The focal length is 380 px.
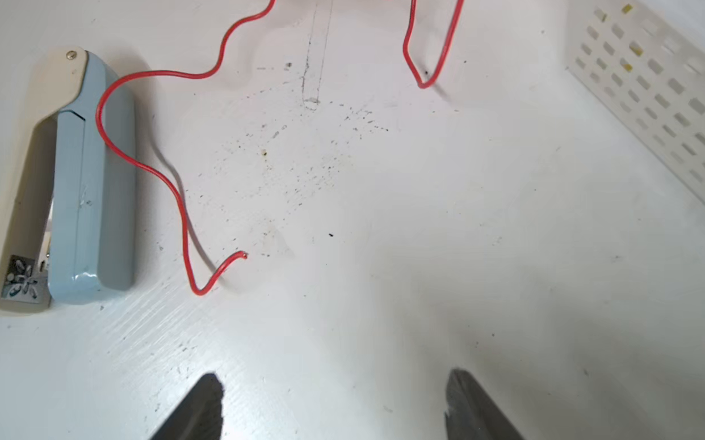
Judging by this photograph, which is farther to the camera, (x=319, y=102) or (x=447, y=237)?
(x=319, y=102)

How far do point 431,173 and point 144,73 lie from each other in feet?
0.699

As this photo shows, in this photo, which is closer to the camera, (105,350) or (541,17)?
(105,350)

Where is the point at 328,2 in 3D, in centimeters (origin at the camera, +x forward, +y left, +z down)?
(26.3, 1.8, -14.9)

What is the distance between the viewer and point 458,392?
9.2cm

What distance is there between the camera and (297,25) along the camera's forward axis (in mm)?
261

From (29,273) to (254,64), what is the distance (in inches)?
7.04

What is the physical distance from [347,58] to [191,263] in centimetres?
15.8

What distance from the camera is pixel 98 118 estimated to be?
215 millimetres

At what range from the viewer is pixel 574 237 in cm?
20.4

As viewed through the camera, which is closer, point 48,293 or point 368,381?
point 368,381

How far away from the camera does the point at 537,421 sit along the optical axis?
186 mm

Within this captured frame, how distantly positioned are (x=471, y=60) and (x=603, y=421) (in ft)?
0.616

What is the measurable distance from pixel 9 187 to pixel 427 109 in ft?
0.801

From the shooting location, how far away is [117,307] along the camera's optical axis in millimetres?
220

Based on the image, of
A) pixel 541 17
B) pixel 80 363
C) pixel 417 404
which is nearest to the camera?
pixel 417 404

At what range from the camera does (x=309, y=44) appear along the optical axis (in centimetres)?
25.5

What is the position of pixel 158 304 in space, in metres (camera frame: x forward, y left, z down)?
(0.218, 0.111, 0.044)

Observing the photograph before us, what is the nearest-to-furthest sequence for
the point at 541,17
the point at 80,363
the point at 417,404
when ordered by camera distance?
the point at 417,404 → the point at 80,363 → the point at 541,17

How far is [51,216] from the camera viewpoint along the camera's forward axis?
213mm

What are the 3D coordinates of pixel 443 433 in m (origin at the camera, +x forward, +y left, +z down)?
(0.188, -0.041, 0.090)

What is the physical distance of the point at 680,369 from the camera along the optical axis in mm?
185
